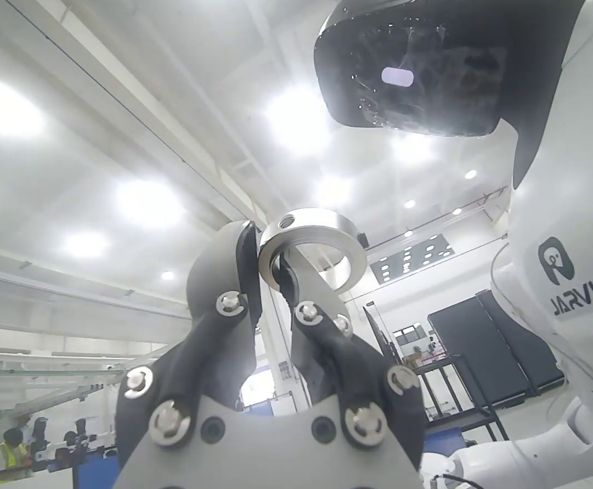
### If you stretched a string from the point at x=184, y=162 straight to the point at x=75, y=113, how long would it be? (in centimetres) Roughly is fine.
Straight line: 168 centimetres.

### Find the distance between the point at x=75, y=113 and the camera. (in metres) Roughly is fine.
The depth is 3.46 metres.

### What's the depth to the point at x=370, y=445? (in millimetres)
56 millimetres or so.

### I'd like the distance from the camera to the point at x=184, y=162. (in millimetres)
Its depth is about 4411 millimetres.

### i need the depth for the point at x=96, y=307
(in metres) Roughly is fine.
The depth is 4.24 metres.

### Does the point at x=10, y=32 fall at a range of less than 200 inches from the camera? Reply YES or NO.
YES

